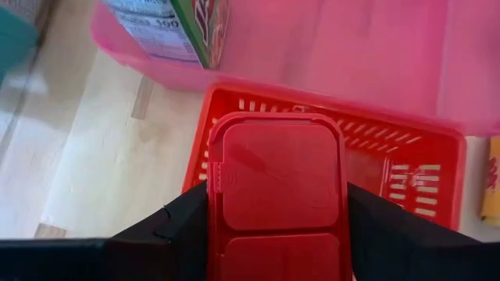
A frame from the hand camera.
### From the camera's own point of view, is the red tray located at (406, 168) toward its right or left?
Right.

### To back away from the red tray located at (406, 168), should the gripper move toward the right or left side of the image?
Left.

